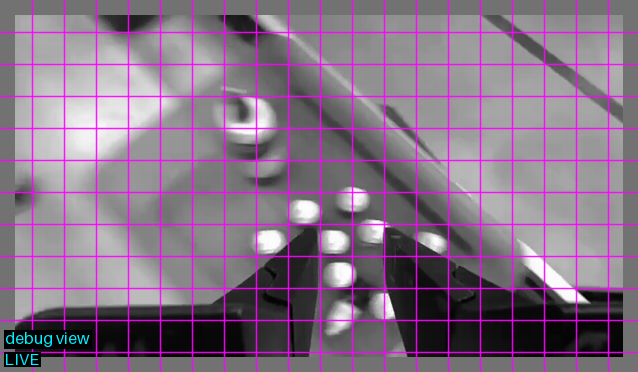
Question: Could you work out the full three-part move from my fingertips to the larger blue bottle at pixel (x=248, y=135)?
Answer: 57mm left, 20mm up and 90mm forward

